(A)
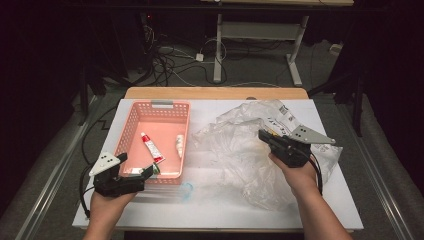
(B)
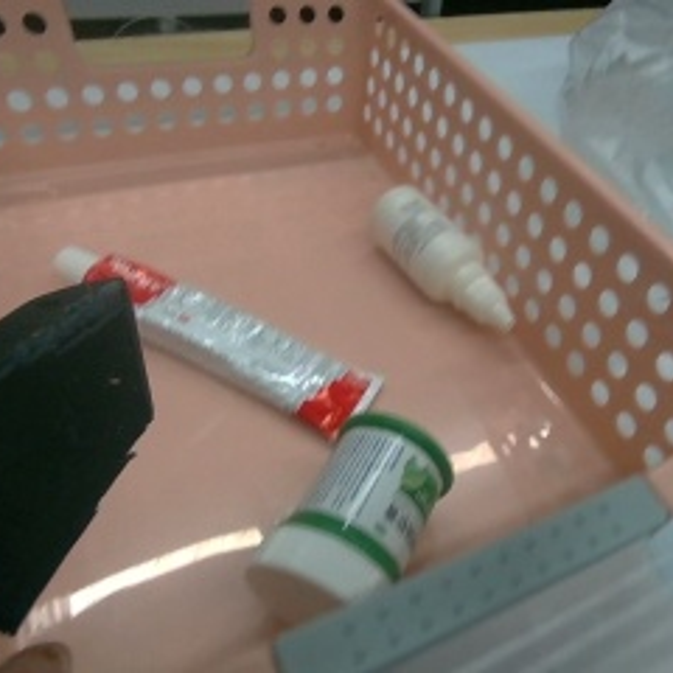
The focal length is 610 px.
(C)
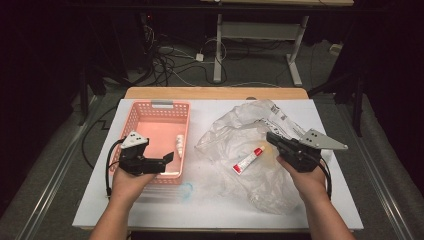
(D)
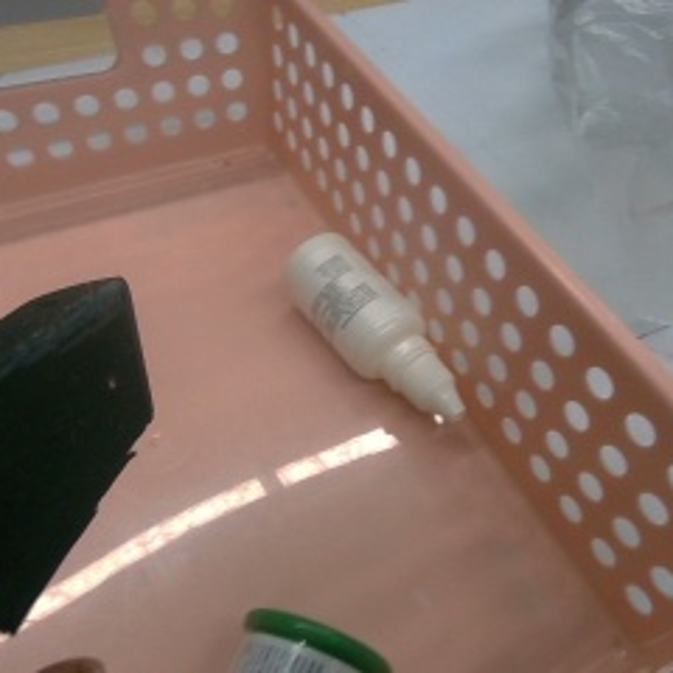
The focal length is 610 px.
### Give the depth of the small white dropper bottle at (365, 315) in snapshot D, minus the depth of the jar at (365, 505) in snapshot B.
1.7 in

